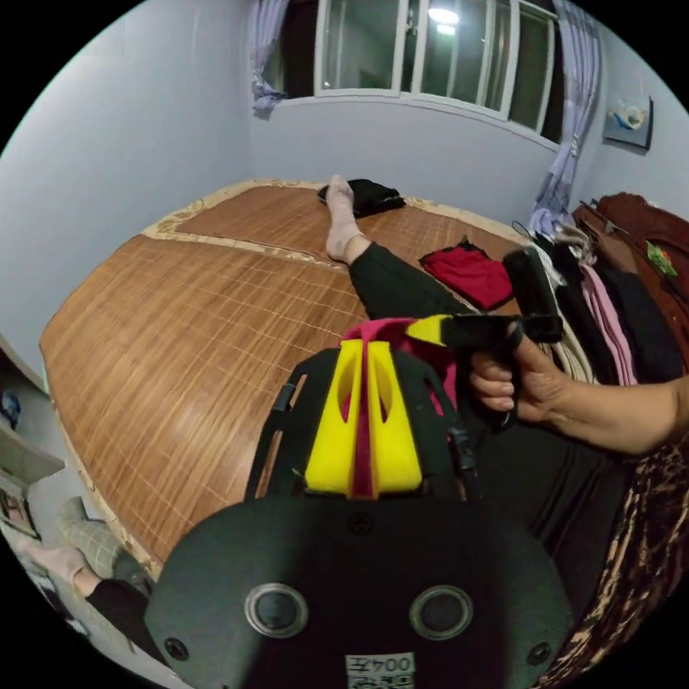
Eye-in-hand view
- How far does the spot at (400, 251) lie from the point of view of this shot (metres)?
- 1.117 m.
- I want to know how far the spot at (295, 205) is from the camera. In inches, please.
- 57.3 in.
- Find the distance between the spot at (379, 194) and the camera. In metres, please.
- 1.373 m.
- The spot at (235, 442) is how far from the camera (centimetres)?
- 52.0 cm.
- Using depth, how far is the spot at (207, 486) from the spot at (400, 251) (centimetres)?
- 125.2 cm.
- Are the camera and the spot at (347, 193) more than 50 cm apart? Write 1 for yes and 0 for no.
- 1
